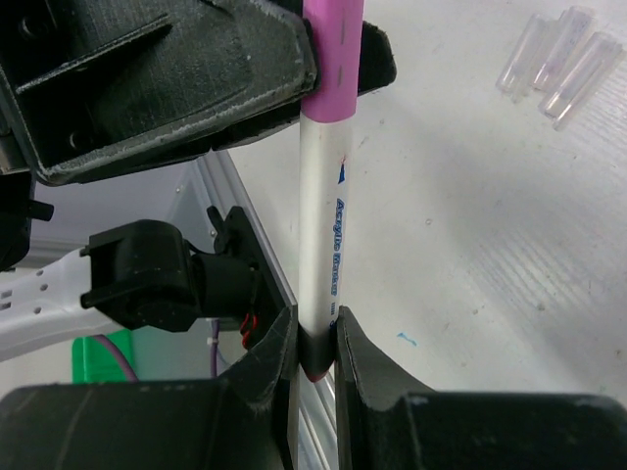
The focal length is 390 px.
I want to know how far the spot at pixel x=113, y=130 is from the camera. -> 4.0 in
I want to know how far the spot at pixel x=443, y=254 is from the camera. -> 9.7 in
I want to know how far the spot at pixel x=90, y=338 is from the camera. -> 27.6 in
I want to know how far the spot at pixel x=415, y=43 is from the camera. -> 11.0 in
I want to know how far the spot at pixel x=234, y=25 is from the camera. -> 2.9 in
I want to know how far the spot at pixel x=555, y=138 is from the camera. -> 7.9 in
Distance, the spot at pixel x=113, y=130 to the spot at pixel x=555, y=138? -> 8.1 in
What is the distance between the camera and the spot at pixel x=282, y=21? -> 2.7 in
